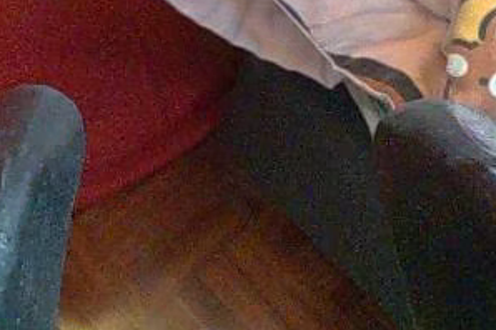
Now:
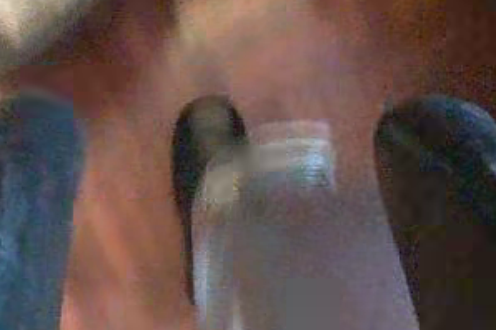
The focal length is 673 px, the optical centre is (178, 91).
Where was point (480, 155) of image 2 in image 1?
on the gripper
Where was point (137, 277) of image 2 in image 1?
out of view
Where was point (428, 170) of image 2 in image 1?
on the gripper
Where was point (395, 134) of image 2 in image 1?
on the gripper
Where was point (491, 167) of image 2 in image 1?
on the gripper
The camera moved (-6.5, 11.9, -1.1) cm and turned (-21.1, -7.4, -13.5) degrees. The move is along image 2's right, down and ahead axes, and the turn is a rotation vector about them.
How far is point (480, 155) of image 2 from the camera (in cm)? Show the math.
Match in image 1: it moves with the camera, so can't triangulate
Estimated depth ≈ 7.8 cm
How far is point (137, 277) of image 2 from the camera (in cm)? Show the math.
Match in image 1: out of view, so can't triangulate
Estimated depth ≈ 61.7 cm
